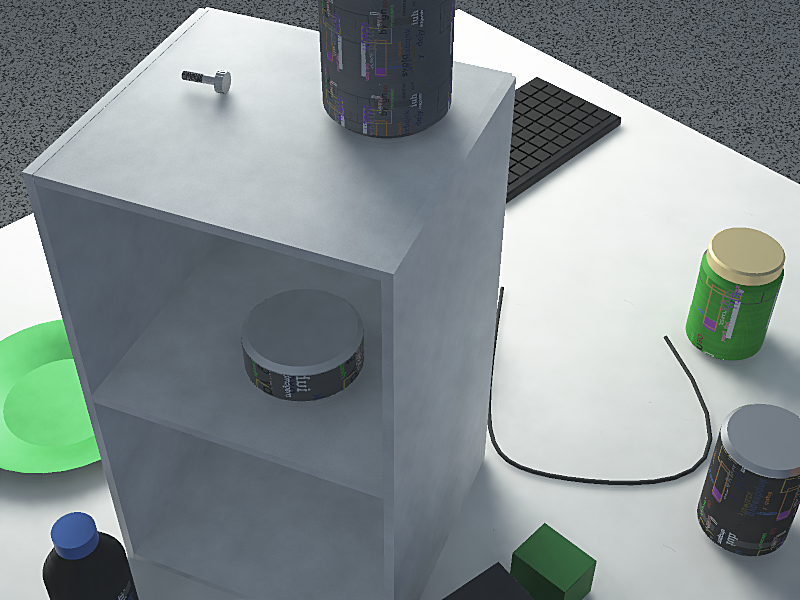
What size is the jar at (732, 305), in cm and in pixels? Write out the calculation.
Actual span ≈ 12.4 cm
Edge pixels: (720, 358), (752, 229)
Span in pixels = sqrt((752 - 720)^2 + (358 - 229)^2) = 133 px
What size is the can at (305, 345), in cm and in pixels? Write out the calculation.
Actual span ≈ 8.2 cm
Edge pixels: (242, 345), (363, 345)
Span in pixels = 363 - 242 = 121 px
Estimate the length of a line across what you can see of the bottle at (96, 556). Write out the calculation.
Actual span ≈ 5.3 cm
Edge pixels: (47, 556), (126, 556)
Span in pixels = 126 - 47 = 79 px
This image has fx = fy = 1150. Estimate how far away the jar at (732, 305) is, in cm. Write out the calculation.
Depth = focal length * actual span / span in pixels = 1150 * 12.4 / 133 = 107.2 cm
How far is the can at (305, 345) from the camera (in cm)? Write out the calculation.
Depth = focal length * actual span / span in pixels = 1150 * 8.2 / 121 = 77.9 cm
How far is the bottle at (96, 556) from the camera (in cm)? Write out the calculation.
Depth = focal length * actual span / span in pixels = 1150 * 5.3 / 79 = 77.2 cm
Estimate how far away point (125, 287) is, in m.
0.797
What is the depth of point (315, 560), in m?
0.917
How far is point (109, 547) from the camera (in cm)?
80.1
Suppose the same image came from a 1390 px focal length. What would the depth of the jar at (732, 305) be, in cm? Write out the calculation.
Depth = focal length * actual span / span in pixels = 1390 * 12.4 / 133 = 129.6 cm
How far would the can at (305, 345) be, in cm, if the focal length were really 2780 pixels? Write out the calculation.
Depth = focal length * actual span / span in pixels = 2780 * 8.2 / 121 = 188.4 cm
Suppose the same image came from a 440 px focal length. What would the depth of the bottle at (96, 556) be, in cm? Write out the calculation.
Depth = focal length * actual span / span in pixels = 440 * 5.3 / 79 = 29.5 cm
